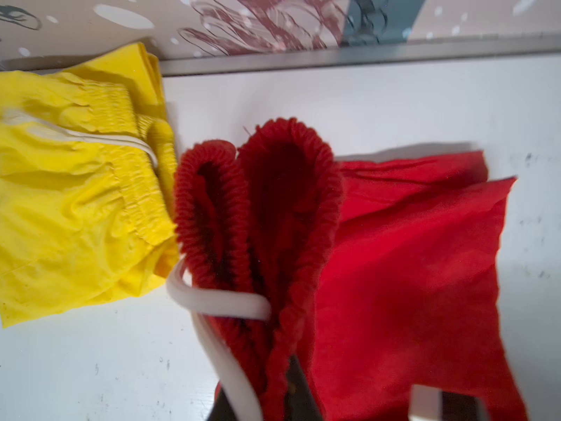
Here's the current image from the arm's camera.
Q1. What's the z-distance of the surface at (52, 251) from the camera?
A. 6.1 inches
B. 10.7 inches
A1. B. 10.7 inches

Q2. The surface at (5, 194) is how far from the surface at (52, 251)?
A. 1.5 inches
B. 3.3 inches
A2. B. 3.3 inches

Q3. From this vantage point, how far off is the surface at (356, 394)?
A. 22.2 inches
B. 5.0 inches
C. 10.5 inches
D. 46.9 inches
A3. C. 10.5 inches

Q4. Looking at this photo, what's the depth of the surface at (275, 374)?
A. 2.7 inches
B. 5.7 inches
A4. A. 2.7 inches

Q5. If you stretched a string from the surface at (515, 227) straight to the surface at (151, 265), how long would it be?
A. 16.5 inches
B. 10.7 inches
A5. A. 16.5 inches

